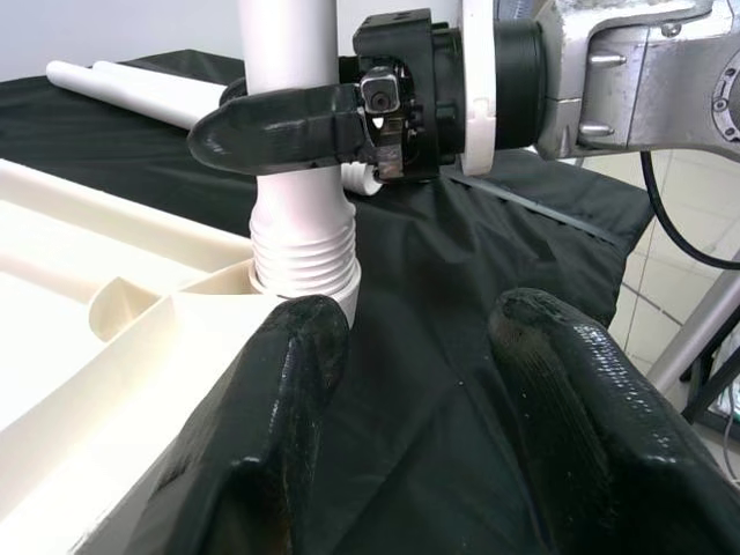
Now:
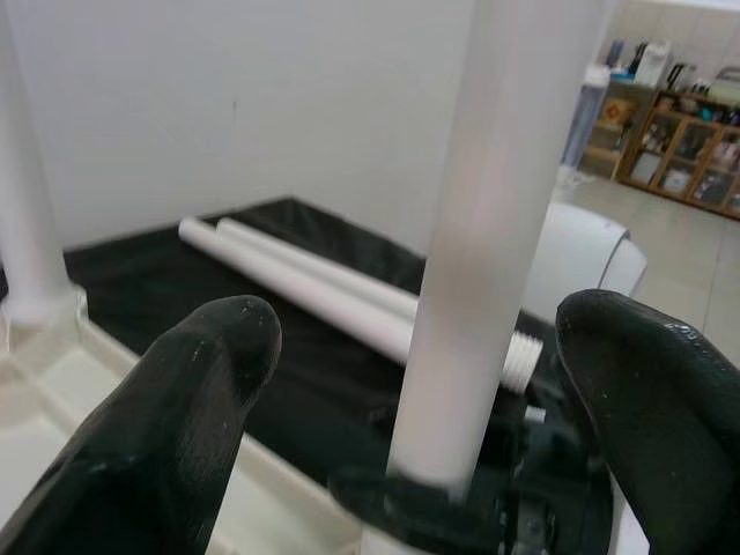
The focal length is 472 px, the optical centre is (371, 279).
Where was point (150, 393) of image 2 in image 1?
on the gripper
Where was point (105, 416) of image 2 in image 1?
on the gripper
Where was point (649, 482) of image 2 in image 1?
on the gripper
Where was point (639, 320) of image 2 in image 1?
on the gripper
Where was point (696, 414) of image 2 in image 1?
on the gripper
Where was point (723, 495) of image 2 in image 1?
on the gripper
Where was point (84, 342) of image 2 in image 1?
out of view
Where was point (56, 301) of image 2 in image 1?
out of view
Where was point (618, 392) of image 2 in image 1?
on the gripper
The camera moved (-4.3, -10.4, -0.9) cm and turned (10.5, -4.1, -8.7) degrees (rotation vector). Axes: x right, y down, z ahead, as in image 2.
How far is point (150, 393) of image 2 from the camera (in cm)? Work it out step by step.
Same point in image 1: it moves with the camera, so can't triangulate
Estimated depth ≈ 6.3 cm
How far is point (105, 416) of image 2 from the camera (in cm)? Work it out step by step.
Same point in image 1: it moves with the camera, so can't triangulate
Estimated depth ≈ 6.1 cm
